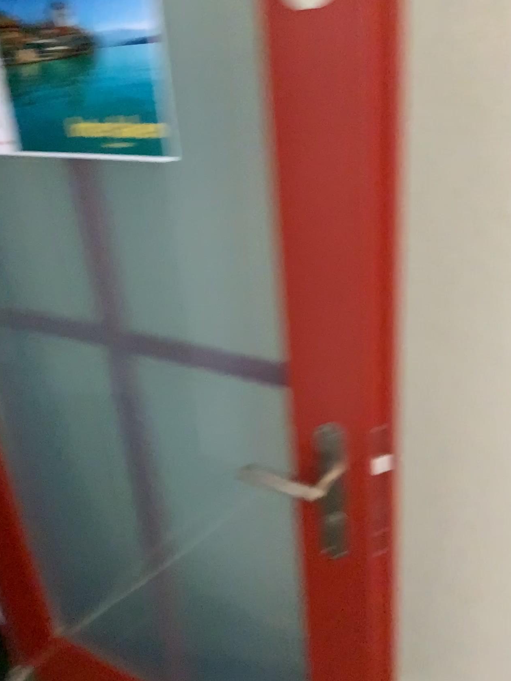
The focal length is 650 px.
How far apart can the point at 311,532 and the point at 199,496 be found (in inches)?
11.1

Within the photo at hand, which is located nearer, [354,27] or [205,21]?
[354,27]

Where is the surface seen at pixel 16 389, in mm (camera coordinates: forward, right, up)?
(1413, -514, -106)

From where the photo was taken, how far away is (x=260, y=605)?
3.92 feet

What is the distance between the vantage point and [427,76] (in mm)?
1024

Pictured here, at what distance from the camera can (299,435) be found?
886mm

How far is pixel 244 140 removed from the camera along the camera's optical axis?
46.0 inches

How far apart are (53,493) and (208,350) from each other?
72cm

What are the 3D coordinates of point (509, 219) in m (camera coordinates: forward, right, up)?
(1.06, 0.42, 0.20)

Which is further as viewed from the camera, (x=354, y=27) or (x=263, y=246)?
(x=263, y=246)

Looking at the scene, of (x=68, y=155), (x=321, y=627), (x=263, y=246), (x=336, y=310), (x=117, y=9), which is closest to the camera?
(x=336, y=310)

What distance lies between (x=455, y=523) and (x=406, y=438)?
227 millimetres

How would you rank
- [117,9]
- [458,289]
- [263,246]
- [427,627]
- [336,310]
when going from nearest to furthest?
[336,310] → [117,9] → [458,289] → [263,246] → [427,627]

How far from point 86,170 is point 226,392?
1.41 feet

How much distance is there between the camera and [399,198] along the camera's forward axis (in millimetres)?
1070

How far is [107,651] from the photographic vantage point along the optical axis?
1.60 meters

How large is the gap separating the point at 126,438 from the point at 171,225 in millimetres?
475

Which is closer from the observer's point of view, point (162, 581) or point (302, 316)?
point (302, 316)

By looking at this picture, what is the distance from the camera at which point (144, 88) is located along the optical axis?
34.8 inches

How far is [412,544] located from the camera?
1.45m

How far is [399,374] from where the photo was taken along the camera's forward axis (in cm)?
126

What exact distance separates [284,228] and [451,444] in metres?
0.71

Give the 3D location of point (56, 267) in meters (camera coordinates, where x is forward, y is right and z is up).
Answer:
(1.13, -0.34, 0.12)
